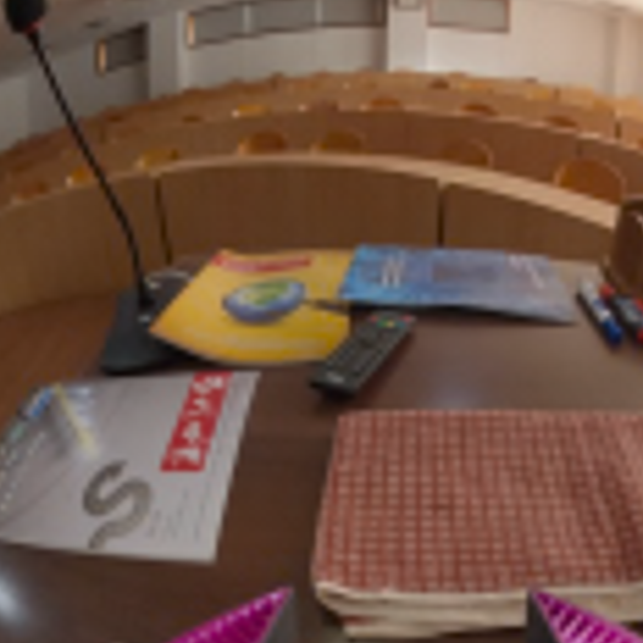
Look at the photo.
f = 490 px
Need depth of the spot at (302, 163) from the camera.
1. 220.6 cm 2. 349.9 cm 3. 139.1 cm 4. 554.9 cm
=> 1
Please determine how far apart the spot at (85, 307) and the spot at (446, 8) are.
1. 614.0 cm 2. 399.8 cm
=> 1
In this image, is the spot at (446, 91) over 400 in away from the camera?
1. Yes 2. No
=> 2
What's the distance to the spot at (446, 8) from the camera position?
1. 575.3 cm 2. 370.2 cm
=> 1
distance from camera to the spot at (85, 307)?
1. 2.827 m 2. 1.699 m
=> 1
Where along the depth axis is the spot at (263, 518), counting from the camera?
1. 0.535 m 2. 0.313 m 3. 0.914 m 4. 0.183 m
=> 2
